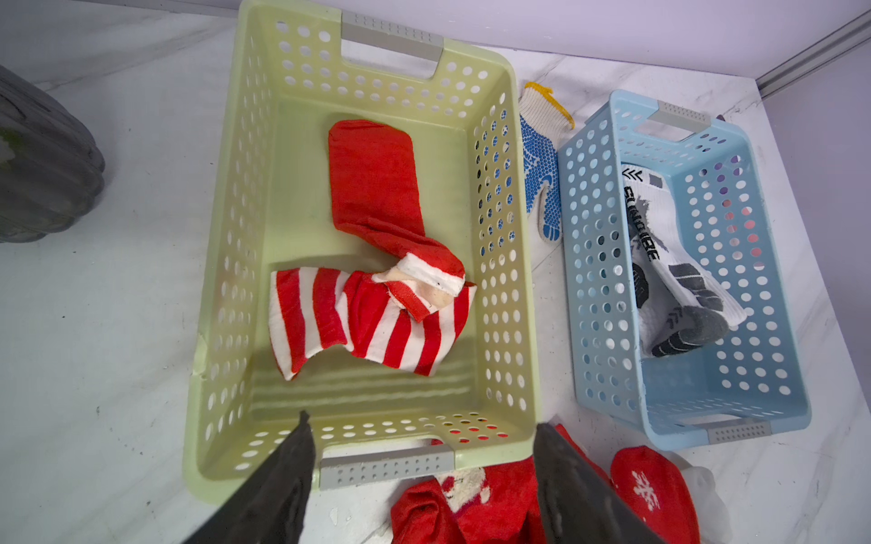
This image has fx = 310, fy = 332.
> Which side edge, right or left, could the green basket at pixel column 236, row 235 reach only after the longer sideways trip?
right
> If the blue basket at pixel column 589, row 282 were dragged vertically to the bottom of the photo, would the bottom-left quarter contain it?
no
